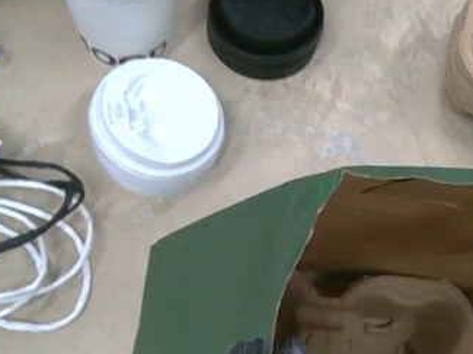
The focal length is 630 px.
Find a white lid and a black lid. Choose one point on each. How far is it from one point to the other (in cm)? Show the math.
White lid: at (154, 109), depth ~ 41.9 cm
Black lid: at (265, 8), depth ~ 46.7 cm
Offset in the image plane ~ 11.2 cm
Depth offset = 46.7 - 41.9 = 4.8 cm
Straight-line distance = sqrt(offset in the image plane**2 + depth offset**2) = sqrt(11.2**2 + 4.8**2) = 12.2 cm
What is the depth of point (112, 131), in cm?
40.2
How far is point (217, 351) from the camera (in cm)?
15.0
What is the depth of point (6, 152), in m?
0.435
